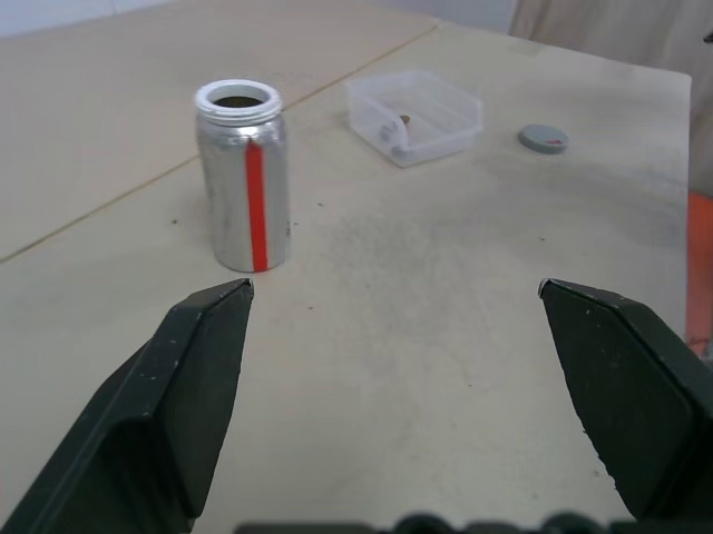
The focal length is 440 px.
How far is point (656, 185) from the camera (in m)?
0.423
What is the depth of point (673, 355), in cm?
6.6
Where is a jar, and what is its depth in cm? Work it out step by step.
Pixel: (244, 174)
Edges: (236, 79), (251, 272)
Size in the image = √((251 - 236)² + (272 - 79)²) = 194 px
Physical size ≈ 11.6 cm
Distance from the camera = focal length · physical size / size in the image = 440 · 11.6 / 194 = 26.3 cm
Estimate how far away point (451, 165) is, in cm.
41.7
